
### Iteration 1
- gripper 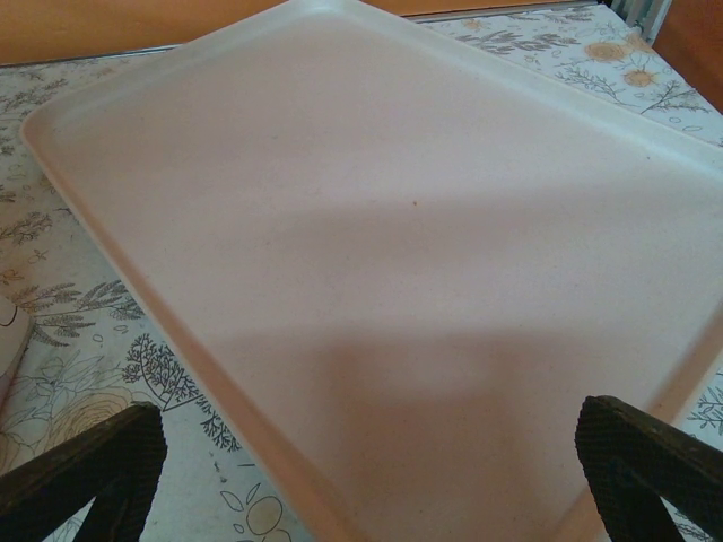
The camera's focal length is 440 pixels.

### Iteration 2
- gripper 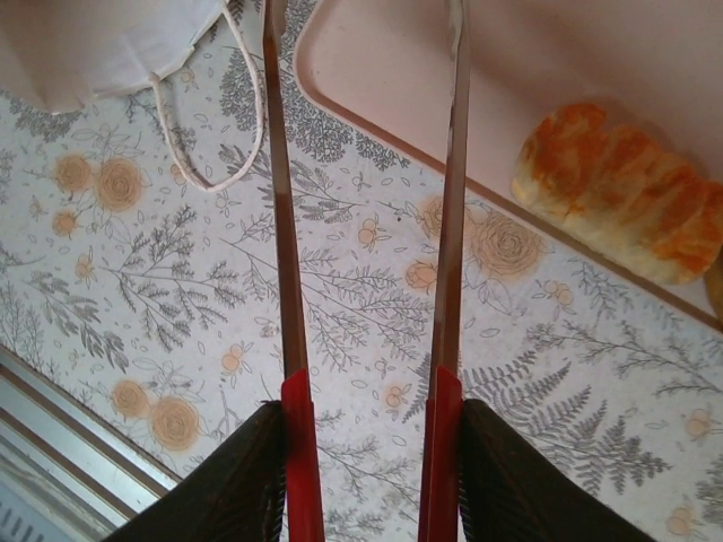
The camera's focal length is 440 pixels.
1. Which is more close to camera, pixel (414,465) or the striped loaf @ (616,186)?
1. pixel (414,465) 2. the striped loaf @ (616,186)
2.
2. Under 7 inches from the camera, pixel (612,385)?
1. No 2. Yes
1.
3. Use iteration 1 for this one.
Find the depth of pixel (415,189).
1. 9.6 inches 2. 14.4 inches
1.
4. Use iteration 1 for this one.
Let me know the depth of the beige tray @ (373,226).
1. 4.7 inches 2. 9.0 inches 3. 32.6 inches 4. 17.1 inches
2.
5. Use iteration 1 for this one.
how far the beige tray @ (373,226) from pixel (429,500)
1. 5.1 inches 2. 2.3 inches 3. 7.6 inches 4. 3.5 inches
1.
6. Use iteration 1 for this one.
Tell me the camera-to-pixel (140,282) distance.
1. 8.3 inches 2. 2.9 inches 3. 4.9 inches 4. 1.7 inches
1.
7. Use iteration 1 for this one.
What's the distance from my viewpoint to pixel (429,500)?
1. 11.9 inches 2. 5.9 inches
2.
